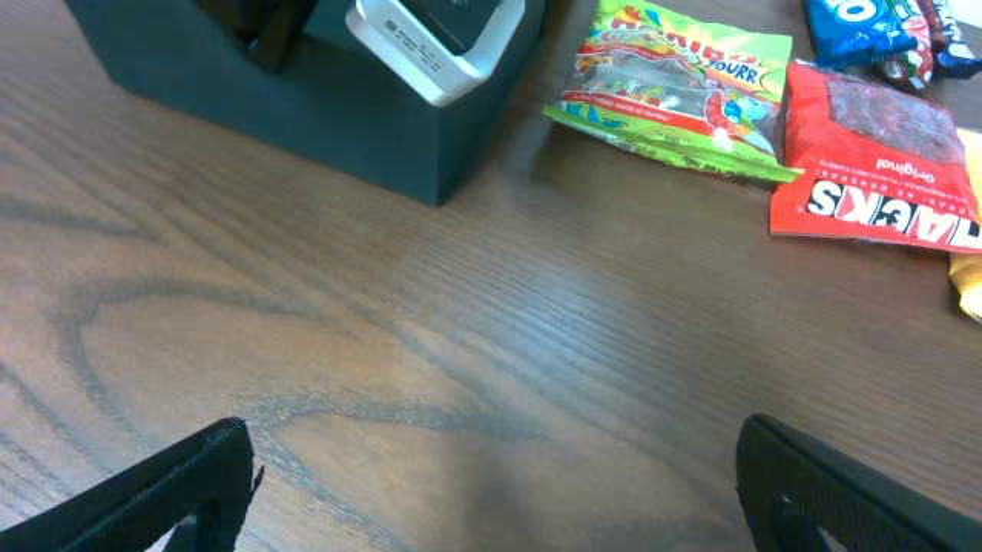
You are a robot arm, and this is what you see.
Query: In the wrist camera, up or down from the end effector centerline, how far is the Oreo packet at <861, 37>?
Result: Up by 7.9 centimeters.
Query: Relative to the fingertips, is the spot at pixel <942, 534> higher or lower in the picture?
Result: Lower.
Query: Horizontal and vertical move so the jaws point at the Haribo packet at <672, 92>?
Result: Right by 10.8 centimeters; up by 4.7 centimeters.
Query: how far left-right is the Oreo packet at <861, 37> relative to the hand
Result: Right by 26.3 centimeters.
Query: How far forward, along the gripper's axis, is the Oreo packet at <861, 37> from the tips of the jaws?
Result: Approximately 31.7 centimeters.
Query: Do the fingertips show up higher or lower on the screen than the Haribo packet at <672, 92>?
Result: Lower.
